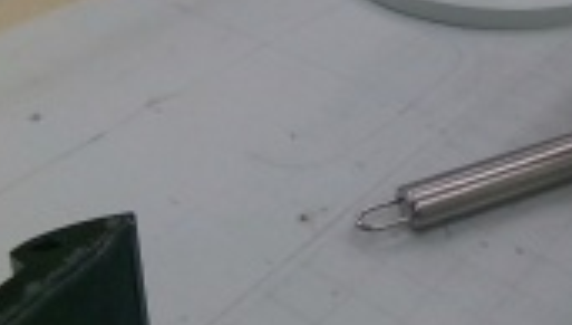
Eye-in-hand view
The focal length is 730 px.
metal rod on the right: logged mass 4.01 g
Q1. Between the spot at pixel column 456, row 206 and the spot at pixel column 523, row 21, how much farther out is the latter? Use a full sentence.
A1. The difference in camera distance, the spot at pixel column 523, row 21 minus the spot at pixel column 456, row 206, is 12.2 cm.

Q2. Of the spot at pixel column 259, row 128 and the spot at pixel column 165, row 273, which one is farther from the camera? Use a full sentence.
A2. Of the spot at pixel column 165, row 273 and the spot at pixel column 259, row 128, the camera is farther from the spot at pixel column 259, row 128.

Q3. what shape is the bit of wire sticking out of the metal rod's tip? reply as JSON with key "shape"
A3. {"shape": "loop"}

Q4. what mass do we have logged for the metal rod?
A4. 4.01 g

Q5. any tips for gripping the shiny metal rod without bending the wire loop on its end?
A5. grip the rod body, not the loop

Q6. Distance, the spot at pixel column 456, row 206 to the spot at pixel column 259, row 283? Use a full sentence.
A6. The distance of the spot at pixel column 456, row 206 from the spot at pixel column 259, row 283 is about 8.5 cm.

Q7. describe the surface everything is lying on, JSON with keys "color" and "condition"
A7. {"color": "light grey", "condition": "scratched and speckled"}

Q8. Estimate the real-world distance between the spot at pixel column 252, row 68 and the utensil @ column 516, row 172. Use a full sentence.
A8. A straight line from the spot at pixel column 252, row 68 to the utensil @ column 516, row 172 would be 16.3 cm long.

